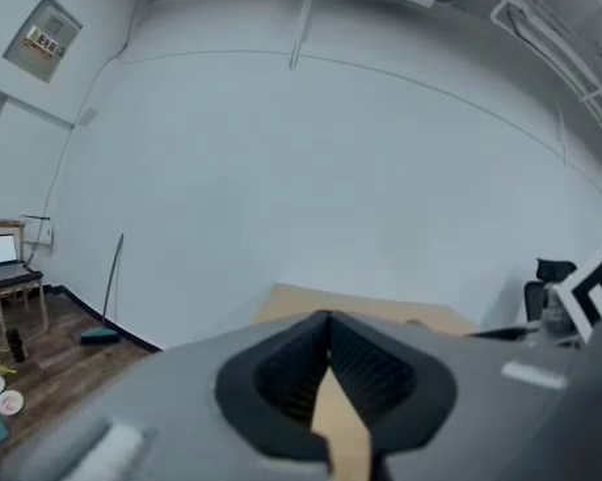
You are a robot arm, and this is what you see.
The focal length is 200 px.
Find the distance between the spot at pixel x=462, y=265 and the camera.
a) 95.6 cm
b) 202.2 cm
a)
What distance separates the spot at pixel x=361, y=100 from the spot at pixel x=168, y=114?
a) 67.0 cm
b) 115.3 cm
b)
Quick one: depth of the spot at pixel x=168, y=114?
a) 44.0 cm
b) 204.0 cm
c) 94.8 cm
c)
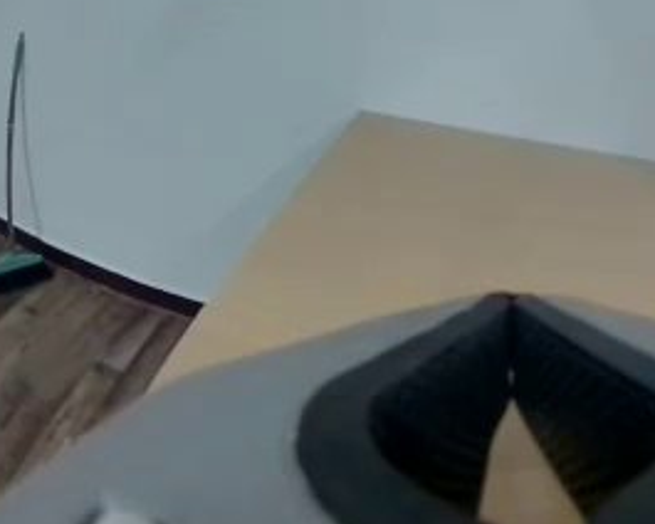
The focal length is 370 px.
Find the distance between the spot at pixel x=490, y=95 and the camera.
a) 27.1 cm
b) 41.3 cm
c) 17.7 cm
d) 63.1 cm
d)
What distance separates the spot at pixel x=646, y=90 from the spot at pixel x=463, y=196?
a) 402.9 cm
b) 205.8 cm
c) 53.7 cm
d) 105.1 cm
c)
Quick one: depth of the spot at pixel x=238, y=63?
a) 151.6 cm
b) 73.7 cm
b)
